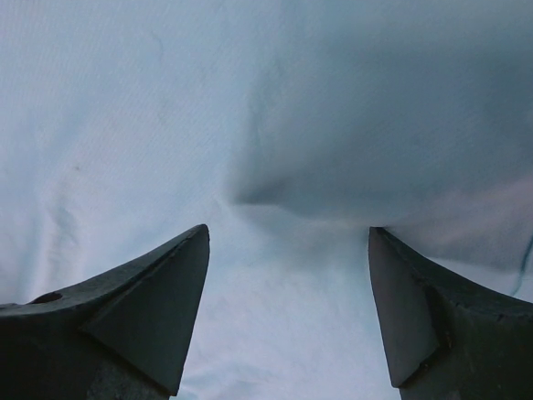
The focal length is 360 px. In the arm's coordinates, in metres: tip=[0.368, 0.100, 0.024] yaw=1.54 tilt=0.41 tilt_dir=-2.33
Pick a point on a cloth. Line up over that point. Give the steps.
Cloth: at (289, 111)
Where the gripper would land: (295, 217)
Gap right in the image ~ -0.002 m
Gap up in the image ~ 0.049 m
Image right, in the arm's axes = (cos(yaw), sin(yaw)) = (cos(1.54), sin(1.54)) = (0.031, 1.000)
Image up, in the arm's axes = (-sin(yaw), cos(yaw)) = (-1.000, 0.031)
Move = gap right * image right + gap up * image up = -0.002 * (0.031, 1.000) + 0.049 * (-1.000, 0.031) = (-0.049, 0.000) m
Target = tip + move = (0.368, 0.100) + (-0.049, 0.000) = (0.319, 0.100) m
Distance to move = sqrt((-0.049)**2 + 0.000**2) = 0.049 m
Lined up already (within 0.02 m)? 0.049 >= 0.02, so no
